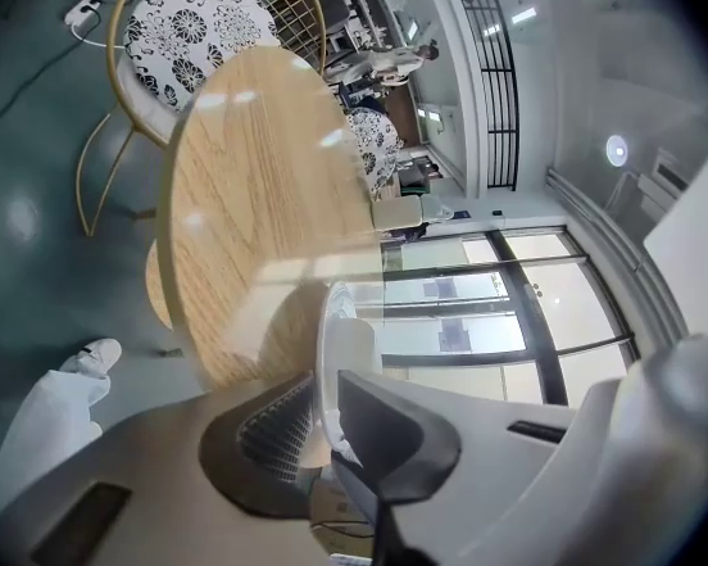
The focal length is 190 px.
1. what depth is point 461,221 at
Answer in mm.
3439 millimetres.
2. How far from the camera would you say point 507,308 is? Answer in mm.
2485 millimetres.
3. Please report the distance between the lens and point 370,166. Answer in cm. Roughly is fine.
76 centimetres.
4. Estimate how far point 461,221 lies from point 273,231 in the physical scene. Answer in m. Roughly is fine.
4.11 metres.
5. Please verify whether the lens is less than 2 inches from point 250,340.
No.
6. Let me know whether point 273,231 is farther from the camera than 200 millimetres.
No.
